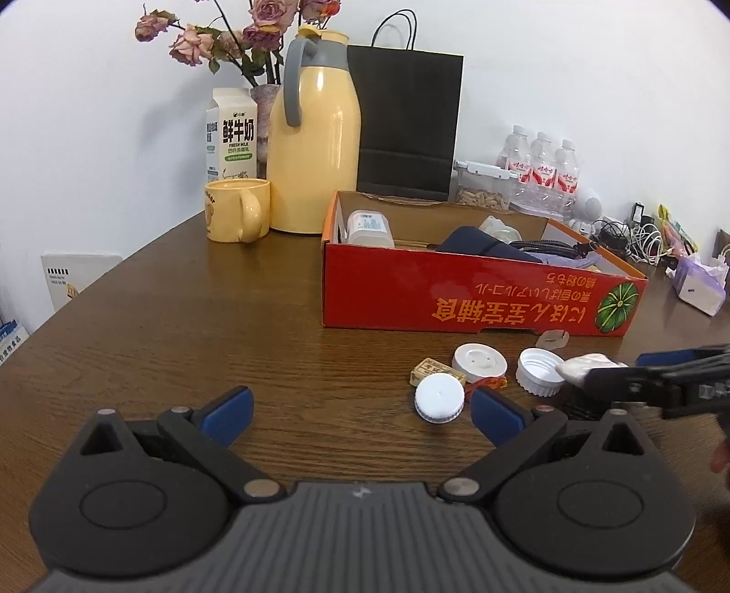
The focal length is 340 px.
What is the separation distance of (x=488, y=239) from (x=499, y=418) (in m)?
0.264

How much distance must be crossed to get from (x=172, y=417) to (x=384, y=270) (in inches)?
7.32

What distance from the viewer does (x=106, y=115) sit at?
1.947 feet

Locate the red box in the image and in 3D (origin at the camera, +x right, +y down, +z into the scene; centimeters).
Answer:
(479, 297), at (9.4, -0.6, 26.1)

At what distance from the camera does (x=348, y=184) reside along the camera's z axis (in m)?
0.488

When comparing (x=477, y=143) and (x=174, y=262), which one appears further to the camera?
(x=477, y=143)

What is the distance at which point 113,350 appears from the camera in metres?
0.216

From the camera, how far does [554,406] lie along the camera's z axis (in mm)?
203

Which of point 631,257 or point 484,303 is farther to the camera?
point 631,257

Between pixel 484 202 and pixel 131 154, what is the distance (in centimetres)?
83.2

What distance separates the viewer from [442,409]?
18.5 cm

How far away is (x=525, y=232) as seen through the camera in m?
0.470

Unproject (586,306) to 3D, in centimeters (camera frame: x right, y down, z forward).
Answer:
(21.2, 0.2, 27.1)

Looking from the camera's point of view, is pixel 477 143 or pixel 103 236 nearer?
pixel 477 143

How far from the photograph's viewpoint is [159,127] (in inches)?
24.64

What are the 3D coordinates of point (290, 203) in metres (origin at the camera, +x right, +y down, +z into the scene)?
(-0.102, -0.145, 0.465)

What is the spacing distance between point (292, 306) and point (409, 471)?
0.187 metres

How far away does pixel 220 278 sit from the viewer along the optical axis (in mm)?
340
